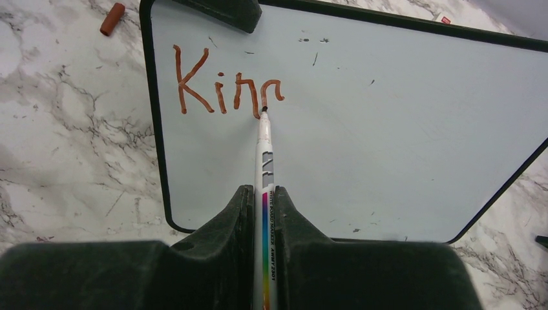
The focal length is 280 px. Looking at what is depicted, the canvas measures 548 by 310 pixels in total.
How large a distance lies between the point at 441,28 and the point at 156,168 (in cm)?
27.7

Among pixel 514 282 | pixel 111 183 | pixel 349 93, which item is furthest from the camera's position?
pixel 514 282

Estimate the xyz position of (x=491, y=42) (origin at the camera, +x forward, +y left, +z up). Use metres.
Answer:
(0.165, -0.129, 0.069)

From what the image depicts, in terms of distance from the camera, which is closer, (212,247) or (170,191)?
(212,247)

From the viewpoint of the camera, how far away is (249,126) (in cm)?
19.6

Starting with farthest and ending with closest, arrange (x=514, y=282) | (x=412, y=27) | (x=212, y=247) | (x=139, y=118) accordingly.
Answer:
(x=514, y=282) → (x=139, y=118) → (x=412, y=27) → (x=212, y=247)

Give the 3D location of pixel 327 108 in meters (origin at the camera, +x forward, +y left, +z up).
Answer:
(0.189, -0.035, 0.033)

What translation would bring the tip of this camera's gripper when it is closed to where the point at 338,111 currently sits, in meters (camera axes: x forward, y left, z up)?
(0.042, -0.049, 0.050)

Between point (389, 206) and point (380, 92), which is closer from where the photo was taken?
point (380, 92)

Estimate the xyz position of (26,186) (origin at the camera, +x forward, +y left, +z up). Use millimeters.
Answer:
(271, 244, -29)

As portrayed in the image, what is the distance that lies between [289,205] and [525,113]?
198 mm

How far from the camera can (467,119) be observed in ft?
0.650

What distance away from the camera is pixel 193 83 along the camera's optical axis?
175 millimetres

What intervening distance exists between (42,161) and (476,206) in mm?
426

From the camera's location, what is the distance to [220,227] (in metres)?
0.088

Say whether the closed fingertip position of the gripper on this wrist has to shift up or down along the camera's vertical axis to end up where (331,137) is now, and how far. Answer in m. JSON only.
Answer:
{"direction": "up", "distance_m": 0.033}

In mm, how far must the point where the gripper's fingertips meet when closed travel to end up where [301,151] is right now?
71

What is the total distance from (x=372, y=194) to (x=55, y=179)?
1.008 ft

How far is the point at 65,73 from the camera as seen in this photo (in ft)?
1.008

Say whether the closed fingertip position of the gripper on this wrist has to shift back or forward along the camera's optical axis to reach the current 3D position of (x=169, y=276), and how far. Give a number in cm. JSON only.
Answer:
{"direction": "back", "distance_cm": 11.2}

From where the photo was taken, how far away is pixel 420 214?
263 mm

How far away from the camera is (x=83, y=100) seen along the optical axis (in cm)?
30.3

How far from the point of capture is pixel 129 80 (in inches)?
12.55

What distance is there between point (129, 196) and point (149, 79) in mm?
162

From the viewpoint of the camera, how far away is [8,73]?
0.296 metres

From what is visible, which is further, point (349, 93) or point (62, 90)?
point (62, 90)

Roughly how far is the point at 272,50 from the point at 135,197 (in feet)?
0.707
